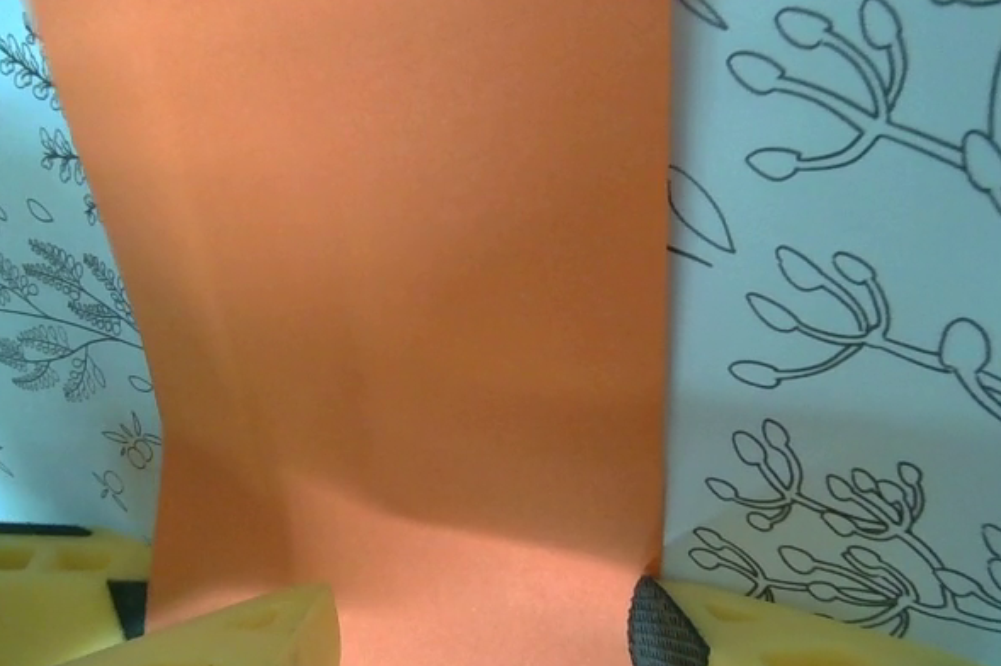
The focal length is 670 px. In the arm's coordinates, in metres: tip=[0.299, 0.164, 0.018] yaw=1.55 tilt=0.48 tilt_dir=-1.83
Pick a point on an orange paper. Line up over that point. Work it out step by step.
Orange paper: at (376, 167)
Spot straight below the gripper: (517, 578)
Gap right in the picture ~ -0.019 m
Gap up in the picture ~ 0.060 m
Picture right, in the arm's axes = (cos(yaw), sin(yaw)) = (cos(1.55), sin(1.55)) = (0.021, 1.000)
Picture up, in the arm's axes = (-sin(yaw), cos(yaw)) = (-1.000, 0.021)
Move = gap right * picture right + gap up * picture up = -0.019 * (0.021, 1.000) + 0.060 * (-1.000, 0.021) = (-0.060, -0.018) m
Goal = tip + move = (0.299, 0.164) + (-0.060, -0.018) = (0.239, 0.146) m
Length of the move = sqrt((-0.060)**2 + (-0.018)**2) = 0.063 m
Lined up before the move (within 0.02 m)? 0.063 >= 0.02, so no
